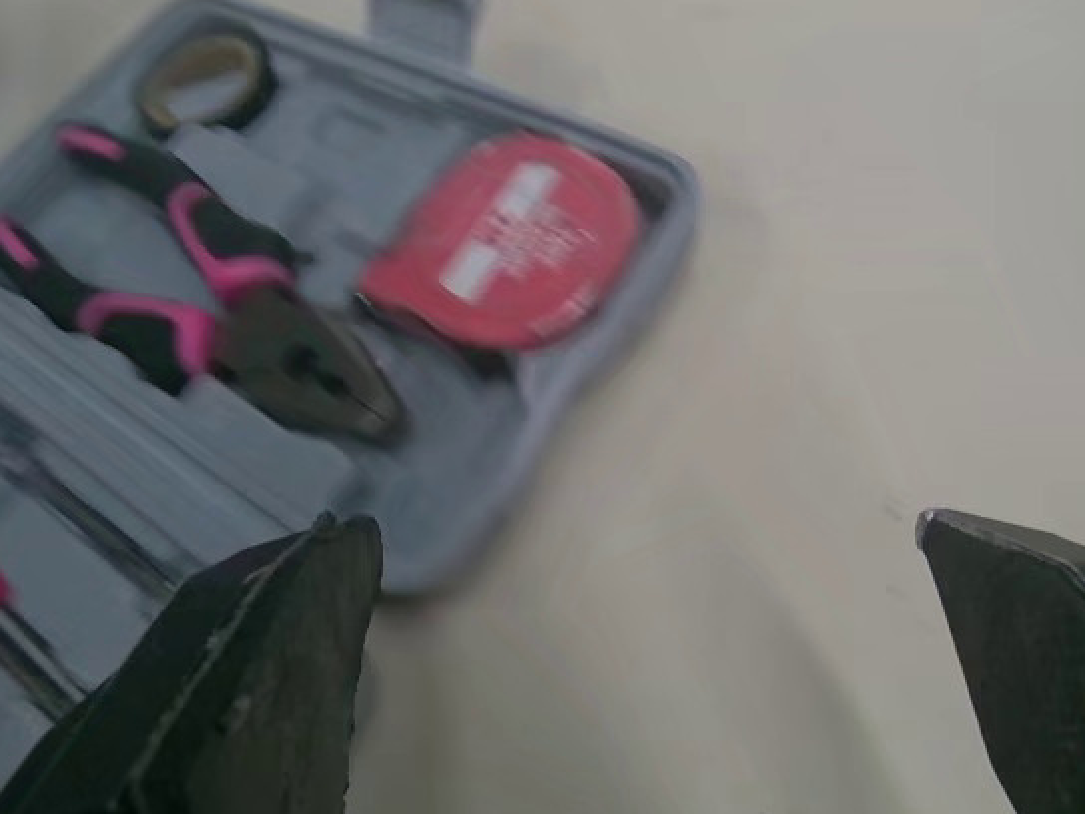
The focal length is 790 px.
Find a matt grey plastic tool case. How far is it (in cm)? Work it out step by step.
Location: (369, 118)
Opposite edges: (106, 513), (470, 77)
Span in the image = sqrt((470 - 106)^2 + (513 - 77)^2) = 568 px
Real span ≈ 14.3 cm
Distance = focal length * real span / span in the image = 790 * 14.3 / 568 = 19.9 cm
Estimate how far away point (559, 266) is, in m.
0.167
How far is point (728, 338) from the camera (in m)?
0.164
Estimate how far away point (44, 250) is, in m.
0.220
